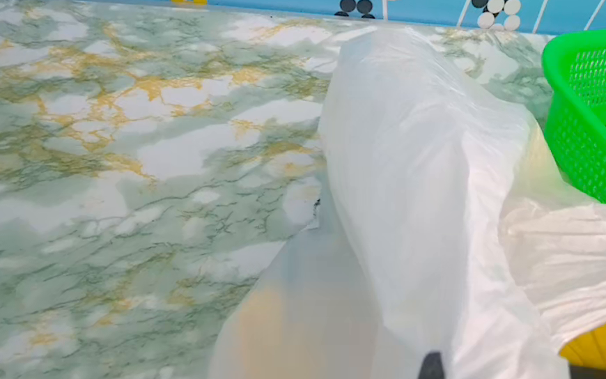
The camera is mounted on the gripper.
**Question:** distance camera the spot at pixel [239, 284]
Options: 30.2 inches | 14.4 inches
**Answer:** 14.4 inches

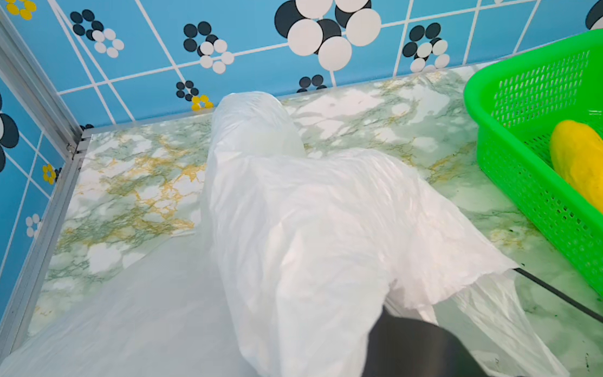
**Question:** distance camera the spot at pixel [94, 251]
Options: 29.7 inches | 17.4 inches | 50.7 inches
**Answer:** 17.4 inches

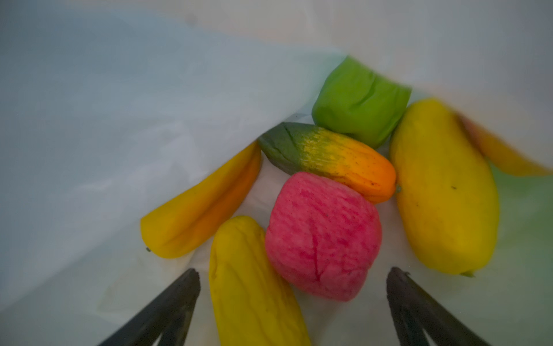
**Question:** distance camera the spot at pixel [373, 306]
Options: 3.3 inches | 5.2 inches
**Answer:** 5.2 inches

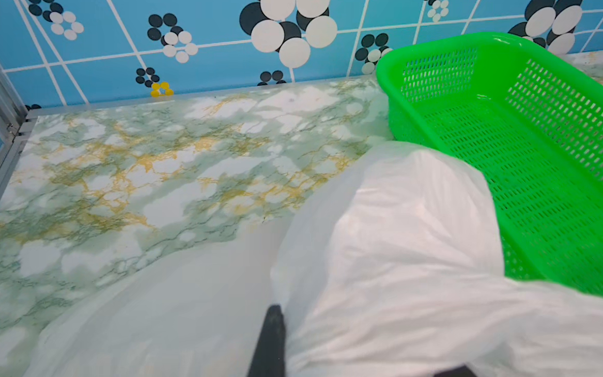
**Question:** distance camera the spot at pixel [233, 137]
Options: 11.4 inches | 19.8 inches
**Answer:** 19.8 inches

